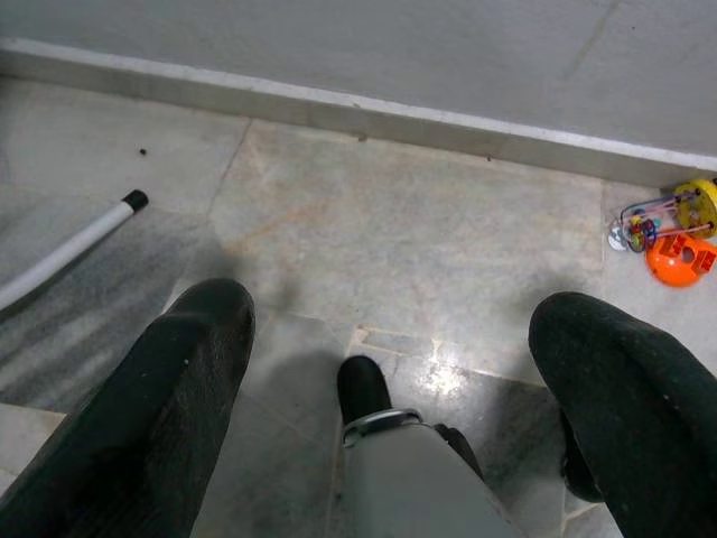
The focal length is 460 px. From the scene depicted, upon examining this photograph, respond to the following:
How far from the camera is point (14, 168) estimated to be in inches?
27.32

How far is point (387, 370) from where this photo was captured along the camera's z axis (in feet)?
2.143

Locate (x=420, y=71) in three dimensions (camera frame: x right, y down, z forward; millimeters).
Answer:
(70, -236, 534)

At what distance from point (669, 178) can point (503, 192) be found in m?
0.233

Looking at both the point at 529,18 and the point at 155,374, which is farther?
the point at 529,18

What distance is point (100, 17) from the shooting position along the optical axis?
0.547 meters

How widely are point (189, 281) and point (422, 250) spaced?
348mm

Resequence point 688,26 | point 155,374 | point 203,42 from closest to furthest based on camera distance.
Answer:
point 155,374
point 688,26
point 203,42

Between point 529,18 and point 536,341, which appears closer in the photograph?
point 536,341

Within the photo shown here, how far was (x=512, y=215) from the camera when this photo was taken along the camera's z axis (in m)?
0.684

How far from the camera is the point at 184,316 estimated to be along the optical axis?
77 mm

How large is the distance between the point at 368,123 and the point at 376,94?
0.204ft

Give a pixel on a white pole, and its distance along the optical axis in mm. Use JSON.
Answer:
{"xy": [67, 252], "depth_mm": 599}

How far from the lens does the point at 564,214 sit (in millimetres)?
683

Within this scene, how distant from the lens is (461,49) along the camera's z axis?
0.486m

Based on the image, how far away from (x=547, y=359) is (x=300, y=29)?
0.508m

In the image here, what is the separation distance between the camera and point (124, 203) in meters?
0.656

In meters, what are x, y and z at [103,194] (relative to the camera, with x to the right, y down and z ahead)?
(-0.393, -0.117, 0.688)
